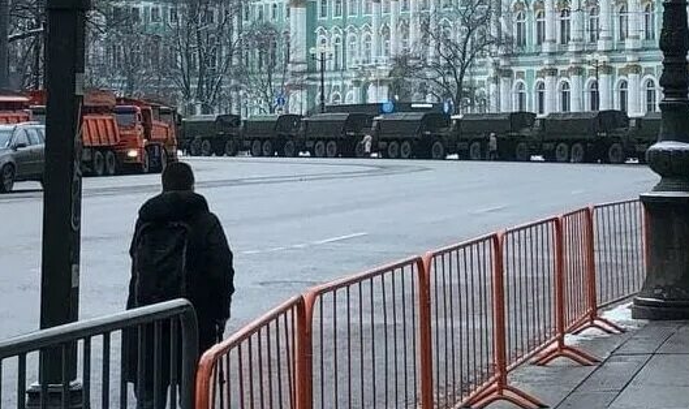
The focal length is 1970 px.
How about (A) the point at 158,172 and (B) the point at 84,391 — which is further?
(A) the point at 158,172

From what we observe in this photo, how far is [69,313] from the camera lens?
6.51 m

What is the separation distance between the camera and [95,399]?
10.2 m

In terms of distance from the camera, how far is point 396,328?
10229 millimetres

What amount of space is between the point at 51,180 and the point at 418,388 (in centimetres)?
370

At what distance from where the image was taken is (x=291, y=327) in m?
7.03

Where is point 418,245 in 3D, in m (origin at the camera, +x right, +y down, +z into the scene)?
(0.98, 0.54, 26.05)

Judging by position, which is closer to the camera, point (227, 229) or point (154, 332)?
point (154, 332)

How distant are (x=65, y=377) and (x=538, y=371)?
25.6 feet

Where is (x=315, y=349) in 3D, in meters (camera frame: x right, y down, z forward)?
(-0.14, 0.71, 9.65)

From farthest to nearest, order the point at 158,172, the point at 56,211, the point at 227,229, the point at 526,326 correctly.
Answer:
the point at 158,172
the point at 227,229
the point at 526,326
the point at 56,211

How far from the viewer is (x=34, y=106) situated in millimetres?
69504

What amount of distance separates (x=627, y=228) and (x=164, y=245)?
11.9 m

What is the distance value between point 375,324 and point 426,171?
52423 mm

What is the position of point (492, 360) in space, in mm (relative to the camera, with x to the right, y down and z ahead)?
(866, 908, 11468)

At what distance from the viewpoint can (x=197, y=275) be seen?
9287 millimetres

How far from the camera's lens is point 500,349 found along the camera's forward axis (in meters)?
10.9

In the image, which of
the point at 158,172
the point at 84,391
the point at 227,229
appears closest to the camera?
the point at 84,391

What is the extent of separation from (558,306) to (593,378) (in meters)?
1.14

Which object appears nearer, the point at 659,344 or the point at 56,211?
the point at 56,211

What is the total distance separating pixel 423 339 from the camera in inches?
352

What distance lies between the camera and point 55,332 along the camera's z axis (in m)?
4.82

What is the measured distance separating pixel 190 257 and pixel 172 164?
518 mm
